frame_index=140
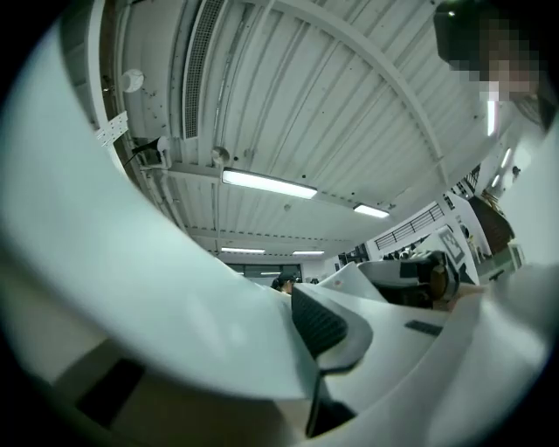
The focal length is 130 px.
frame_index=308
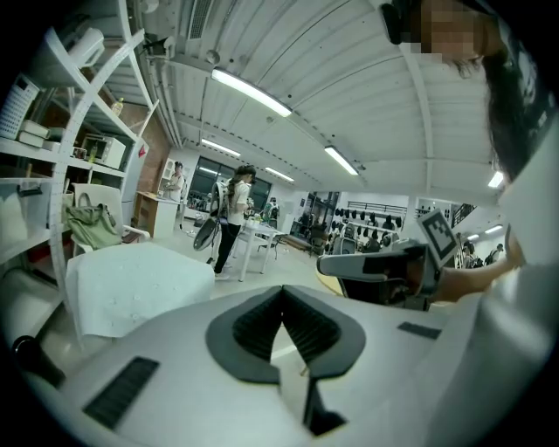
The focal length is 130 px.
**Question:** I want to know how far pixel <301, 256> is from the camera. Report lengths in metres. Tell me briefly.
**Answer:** Its depth is about 4.06 meters.

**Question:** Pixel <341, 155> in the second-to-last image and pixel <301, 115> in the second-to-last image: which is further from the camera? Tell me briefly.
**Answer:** Pixel <341, 155> in the second-to-last image is the more distant one.

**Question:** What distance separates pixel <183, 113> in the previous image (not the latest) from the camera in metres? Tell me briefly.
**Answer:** It's roughly 0.76 meters from the lens.

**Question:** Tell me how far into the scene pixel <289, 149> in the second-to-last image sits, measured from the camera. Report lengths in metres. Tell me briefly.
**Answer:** It's 1.53 meters away.

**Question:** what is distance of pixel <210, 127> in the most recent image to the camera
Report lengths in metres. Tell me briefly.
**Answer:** 2.81 meters.

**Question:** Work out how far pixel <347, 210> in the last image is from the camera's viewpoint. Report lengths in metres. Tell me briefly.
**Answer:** Approximately 3.70 meters.

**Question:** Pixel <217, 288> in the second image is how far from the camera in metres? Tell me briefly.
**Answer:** Around 1.40 meters.

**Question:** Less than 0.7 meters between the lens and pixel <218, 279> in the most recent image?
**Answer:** no

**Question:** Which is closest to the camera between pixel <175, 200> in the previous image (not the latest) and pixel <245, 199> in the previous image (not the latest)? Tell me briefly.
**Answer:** The nearer one is pixel <175, 200> in the previous image (not the latest).

